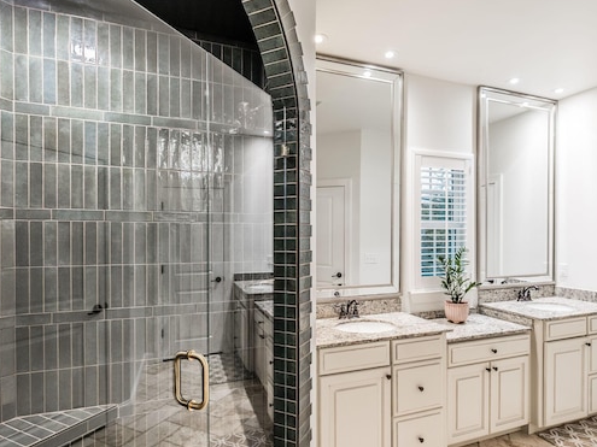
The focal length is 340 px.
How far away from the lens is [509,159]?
3.09m

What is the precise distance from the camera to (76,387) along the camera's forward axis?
1.70 metres

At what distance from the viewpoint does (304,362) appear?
5.39ft

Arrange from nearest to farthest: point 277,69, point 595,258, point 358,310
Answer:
point 277,69 < point 358,310 < point 595,258

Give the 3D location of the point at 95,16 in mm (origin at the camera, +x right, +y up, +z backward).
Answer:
(-1024, 1045, -1734)

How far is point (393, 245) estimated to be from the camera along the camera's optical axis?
8.53 feet

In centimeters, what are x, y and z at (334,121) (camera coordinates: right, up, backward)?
(25, 72, -242)

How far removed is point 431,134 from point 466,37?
0.71 metres

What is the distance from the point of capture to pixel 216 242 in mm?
1864

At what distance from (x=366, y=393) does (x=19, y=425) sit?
172 cm

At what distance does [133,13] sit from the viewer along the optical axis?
1760 mm

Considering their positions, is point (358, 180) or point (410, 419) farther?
point (358, 180)

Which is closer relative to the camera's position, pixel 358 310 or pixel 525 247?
pixel 358 310

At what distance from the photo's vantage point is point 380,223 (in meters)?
2.56

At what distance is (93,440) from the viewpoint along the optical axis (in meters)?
1.64

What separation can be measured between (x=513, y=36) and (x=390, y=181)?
3.87 feet

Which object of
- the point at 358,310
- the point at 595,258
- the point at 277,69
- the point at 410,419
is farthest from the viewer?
the point at 595,258

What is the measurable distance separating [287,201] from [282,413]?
1.01 metres

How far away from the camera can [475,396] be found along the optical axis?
2304 mm

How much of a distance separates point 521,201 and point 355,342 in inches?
89.1

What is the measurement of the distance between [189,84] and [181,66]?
11cm

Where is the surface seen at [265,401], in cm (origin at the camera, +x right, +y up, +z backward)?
(-17, -94, -179)
